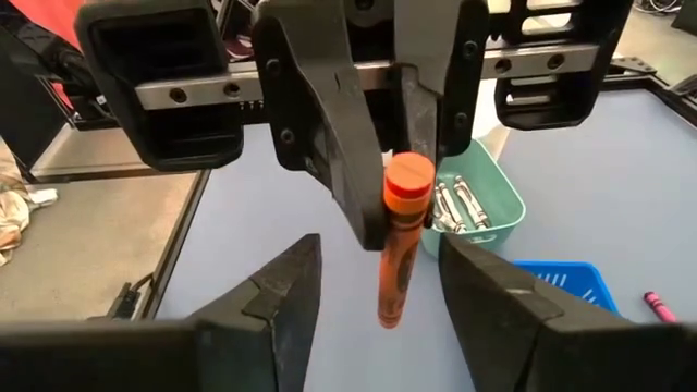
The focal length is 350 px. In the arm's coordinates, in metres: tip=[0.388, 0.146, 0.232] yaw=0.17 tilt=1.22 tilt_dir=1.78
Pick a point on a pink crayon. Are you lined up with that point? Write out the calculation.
Pink crayon: pixel (653, 299)
Spot straight below the gripper: (380, 254)
Error right in the picture ~ 0.251 m
Error up in the picture ~ 0.109 m, ignoring height (the point only appears below the landing spot because of the viewpoint)
Picture right, in the arm's axes = (cos(yaw), sin(yaw)) = (cos(0.17), sin(0.17)) = (0.986, 0.169)
Picture up, in the arm's axes = (-sin(yaw), cos(yaw)) = (-0.169, 0.986)
Move = error right * picture right + error up * picture up = 0.251 * (0.986, 0.169) + 0.109 * (-0.169, 0.986) = (0.229, 0.150) m
New position = tip + move = (0.388, 0.146) + (0.229, 0.150) = (0.617, 0.296) m
Distance to move = sqrt(0.229**2 + 0.150**2) = 0.274 m
Lined up (within 0.02 m)? 0.274 >= 0.02, so no
